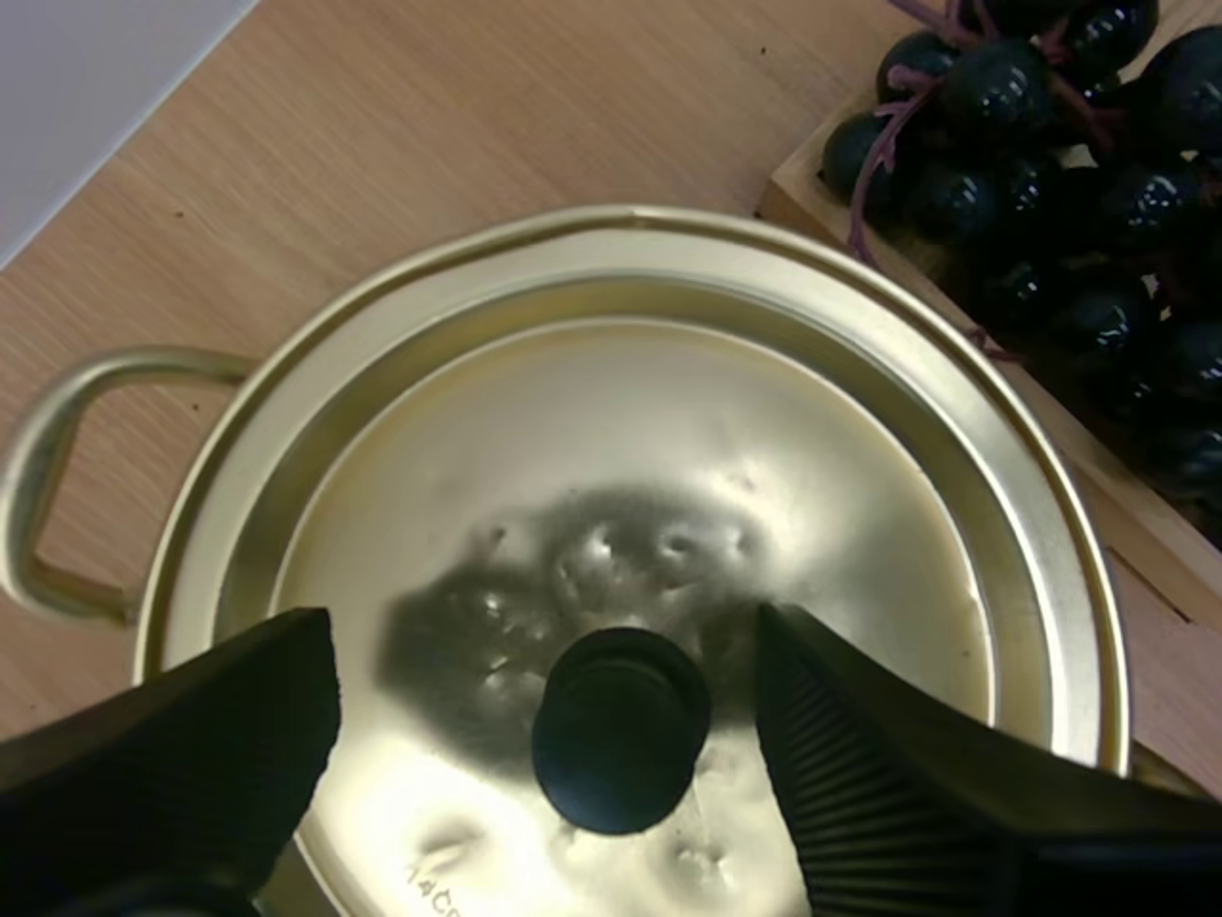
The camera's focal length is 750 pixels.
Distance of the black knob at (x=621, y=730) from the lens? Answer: approximately 4.0 inches
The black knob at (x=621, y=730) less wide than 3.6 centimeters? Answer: yes
